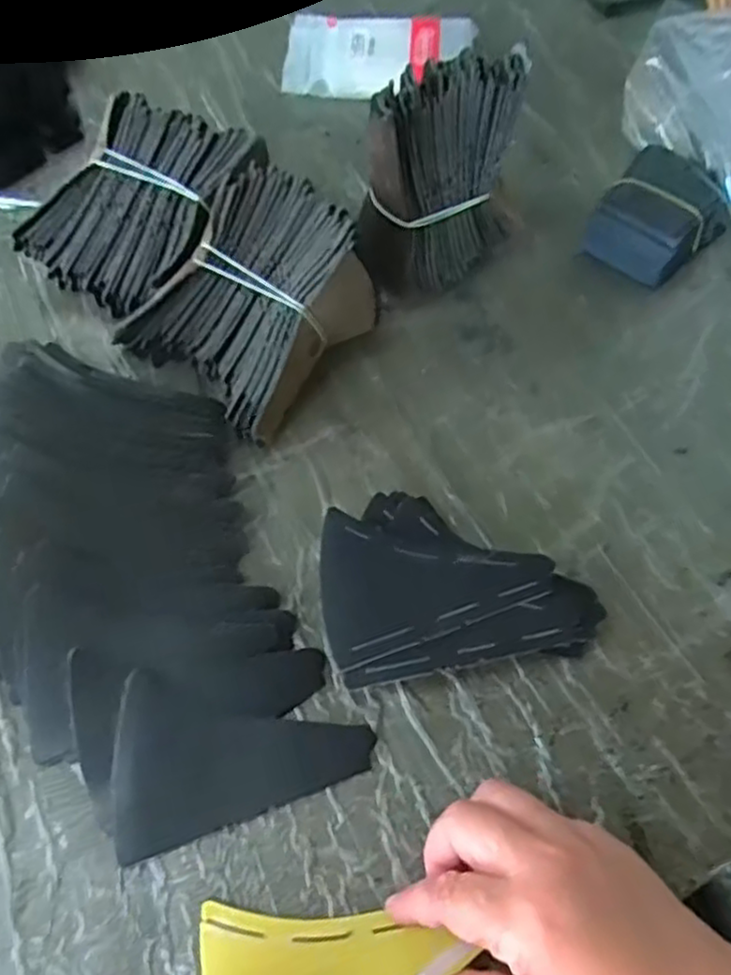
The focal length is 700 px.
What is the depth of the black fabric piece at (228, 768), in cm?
34.2
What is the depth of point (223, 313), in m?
0.427
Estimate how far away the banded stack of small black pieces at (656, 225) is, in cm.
54.6
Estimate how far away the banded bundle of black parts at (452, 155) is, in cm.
48.4
